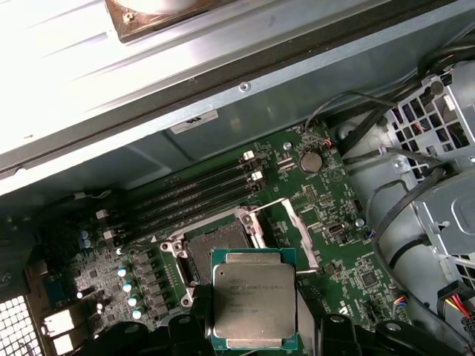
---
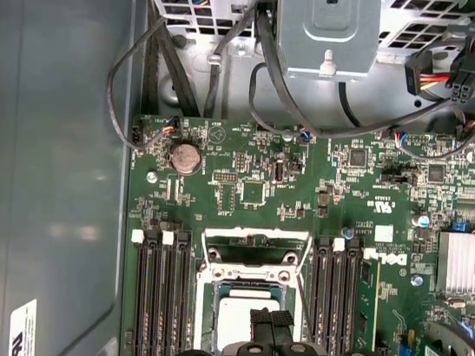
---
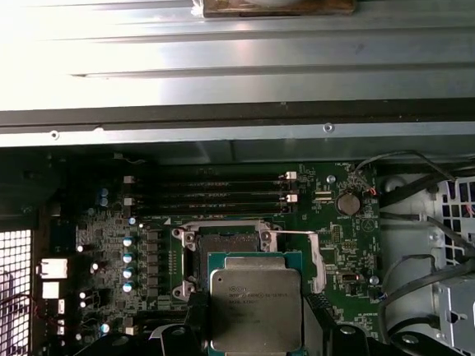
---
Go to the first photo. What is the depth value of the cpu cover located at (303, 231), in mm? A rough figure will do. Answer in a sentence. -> Its depth is about 273 mm.
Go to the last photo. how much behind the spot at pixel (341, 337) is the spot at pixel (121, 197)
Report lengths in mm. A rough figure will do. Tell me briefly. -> Just about 207 mm.
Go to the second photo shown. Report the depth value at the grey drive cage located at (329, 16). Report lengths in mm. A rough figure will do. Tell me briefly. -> 165 mm.
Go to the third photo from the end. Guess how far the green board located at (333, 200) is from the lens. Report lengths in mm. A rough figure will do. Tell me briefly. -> Estimated at 283 mm.
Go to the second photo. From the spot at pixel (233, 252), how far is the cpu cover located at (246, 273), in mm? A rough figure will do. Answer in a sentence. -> I'd say 18 mm.
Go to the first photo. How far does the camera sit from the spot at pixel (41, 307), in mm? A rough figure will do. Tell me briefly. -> Looks like 256 mm.
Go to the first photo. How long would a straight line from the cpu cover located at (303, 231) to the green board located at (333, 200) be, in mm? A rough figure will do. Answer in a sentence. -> The distance is about 44 mm.
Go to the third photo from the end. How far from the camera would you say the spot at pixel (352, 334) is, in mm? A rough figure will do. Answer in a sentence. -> That's 96 mm.
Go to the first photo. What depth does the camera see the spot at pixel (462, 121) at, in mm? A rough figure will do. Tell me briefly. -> Around 210 mm.
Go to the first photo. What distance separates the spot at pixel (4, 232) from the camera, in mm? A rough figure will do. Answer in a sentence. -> It's roughly 216 mm from the lens.
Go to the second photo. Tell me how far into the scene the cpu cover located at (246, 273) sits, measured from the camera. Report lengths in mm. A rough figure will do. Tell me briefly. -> About 235 mm from the camera.
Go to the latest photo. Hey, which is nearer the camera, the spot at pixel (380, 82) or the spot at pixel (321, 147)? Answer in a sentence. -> The spot at pixel (321, 147) is nearer.
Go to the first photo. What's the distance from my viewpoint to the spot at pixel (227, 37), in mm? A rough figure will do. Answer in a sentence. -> The spot at pixel (227, 37) sits about 317 mm away.
